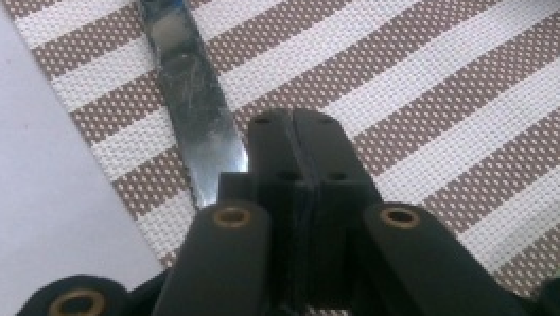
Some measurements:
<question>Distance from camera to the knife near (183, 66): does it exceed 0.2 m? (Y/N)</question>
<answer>N.</answer>
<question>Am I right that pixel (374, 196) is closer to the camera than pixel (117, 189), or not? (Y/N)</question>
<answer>Y.</answer>
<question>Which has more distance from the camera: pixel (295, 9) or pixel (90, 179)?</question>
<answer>In this photo, of pixel (90, 179) and pixel (295, 9), the more distant one is pixel (295, 9).</answer>
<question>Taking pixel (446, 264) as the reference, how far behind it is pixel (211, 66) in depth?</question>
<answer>Pixel (211, 66) is more remote from the camera than pixel (446, 264) by 0.054 m.</answer>
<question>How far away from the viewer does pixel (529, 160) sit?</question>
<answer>Measured from the camera, pixel (529, 160) is 0.119 m away.</answer>
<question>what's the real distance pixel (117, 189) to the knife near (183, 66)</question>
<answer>The estimated distance from the knife near (183, 66) to pixel (117, 189) is 0.036 m.</answer>
